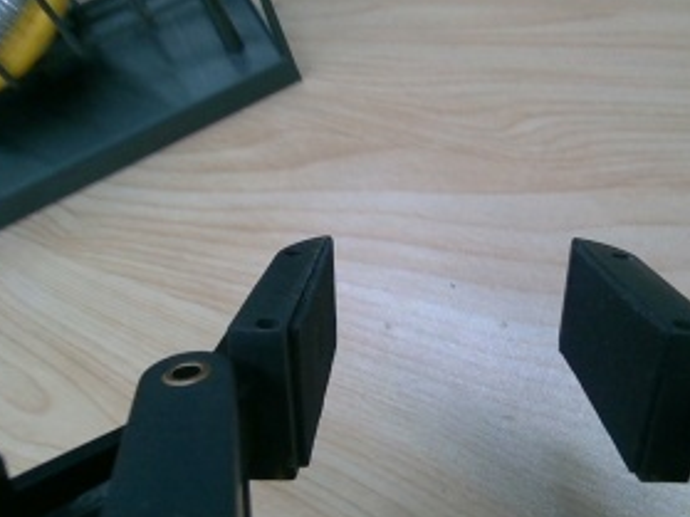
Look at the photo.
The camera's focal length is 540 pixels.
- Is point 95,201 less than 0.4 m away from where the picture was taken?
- yes
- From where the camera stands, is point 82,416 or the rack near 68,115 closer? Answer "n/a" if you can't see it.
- point 82,416
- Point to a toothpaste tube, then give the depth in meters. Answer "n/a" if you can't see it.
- n/a
